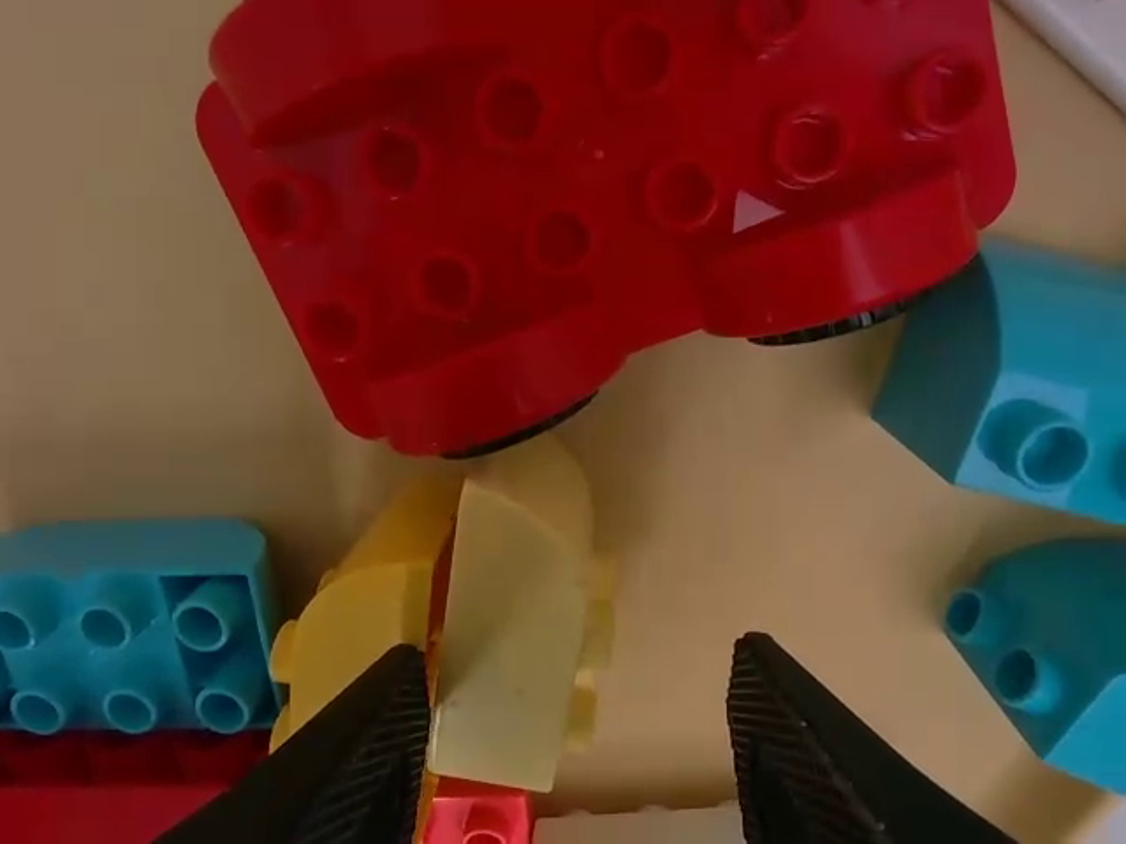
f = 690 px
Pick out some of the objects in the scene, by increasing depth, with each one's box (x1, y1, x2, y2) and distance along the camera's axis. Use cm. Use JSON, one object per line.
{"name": "blue toy block", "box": [873, 239, 1126, 524], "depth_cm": 8.5}
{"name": "red toy block", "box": [197, 0, 1015, 454], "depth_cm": 8.7}
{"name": "yellow toy block", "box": [429, 436, 612, 791], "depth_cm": 9.6}
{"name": "yellow toy block", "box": [269, 475, 463, 751], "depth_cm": 9.9}
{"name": "blue toy block", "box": [945, 540, 1126, 793], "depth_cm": 10.8}
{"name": "blue toy block", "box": [0, 519, 282, 735], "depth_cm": 11.1}
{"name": "red toy block", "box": [0, 731, 269, 844], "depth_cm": 11.4}

